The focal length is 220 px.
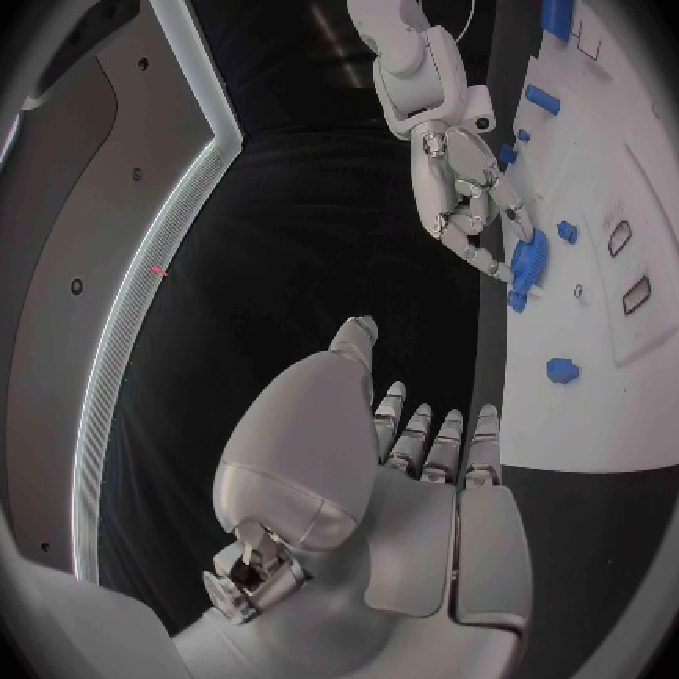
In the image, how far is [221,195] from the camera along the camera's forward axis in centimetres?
113.8

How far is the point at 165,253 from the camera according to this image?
3.377 feet

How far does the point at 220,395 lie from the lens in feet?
2.415

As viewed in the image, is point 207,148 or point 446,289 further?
point 207,148

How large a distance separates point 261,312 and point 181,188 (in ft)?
3.255

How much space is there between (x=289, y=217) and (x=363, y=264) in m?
0.425

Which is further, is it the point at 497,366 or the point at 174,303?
the point at 174,303

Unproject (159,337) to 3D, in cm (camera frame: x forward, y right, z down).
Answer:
(90.9, -95.7, -0.5)

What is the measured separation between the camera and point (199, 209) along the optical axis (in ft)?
3.790

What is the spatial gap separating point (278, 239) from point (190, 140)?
3.216 ft

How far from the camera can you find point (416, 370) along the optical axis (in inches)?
23.92

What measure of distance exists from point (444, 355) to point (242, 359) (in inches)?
27.37

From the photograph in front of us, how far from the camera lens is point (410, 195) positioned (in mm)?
818

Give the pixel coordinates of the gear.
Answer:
[527, 261]

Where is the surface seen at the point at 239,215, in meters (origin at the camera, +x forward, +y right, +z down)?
(1.017, -0.542, -0.534)

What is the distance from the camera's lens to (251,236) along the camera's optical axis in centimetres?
94.1

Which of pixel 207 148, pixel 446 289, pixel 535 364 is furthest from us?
pixel 207 148

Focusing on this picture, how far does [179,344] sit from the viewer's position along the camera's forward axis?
0.857 m
